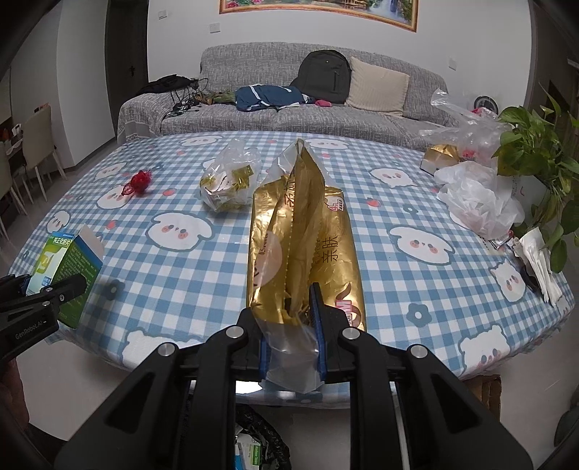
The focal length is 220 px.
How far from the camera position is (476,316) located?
19.3 centimetres

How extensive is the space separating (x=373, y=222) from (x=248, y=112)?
3.094 ft

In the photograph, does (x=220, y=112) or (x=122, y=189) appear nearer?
(x=122, y=189)

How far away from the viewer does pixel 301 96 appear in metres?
1.146

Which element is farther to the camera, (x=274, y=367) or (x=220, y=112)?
(x=220, y=112)

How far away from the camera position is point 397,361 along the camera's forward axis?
6.5cm

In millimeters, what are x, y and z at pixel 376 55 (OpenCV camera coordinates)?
(597, -1320, 1152)

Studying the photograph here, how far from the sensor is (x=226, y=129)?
93.9 centimetres

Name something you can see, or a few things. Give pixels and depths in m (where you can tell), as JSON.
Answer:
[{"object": "grey sofa", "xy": [290, 112], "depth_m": 0.984}, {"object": "potted plant", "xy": [536, 152]}, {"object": "gold box", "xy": [442, 156], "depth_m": 0.423}, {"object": "gold foil bag", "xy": [304, 246], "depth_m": 0.097}]

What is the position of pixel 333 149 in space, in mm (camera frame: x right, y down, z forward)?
(91, -207, 503)

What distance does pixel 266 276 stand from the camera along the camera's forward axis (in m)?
0.081

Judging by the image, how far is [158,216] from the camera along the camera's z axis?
0.948ft

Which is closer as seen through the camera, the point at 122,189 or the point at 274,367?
the point at 274,367

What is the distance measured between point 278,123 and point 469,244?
2.938ft

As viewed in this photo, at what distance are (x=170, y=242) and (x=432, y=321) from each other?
32.3 cm

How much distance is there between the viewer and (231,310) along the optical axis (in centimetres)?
19.7

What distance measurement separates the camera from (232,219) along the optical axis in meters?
0.291

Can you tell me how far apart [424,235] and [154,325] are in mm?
364
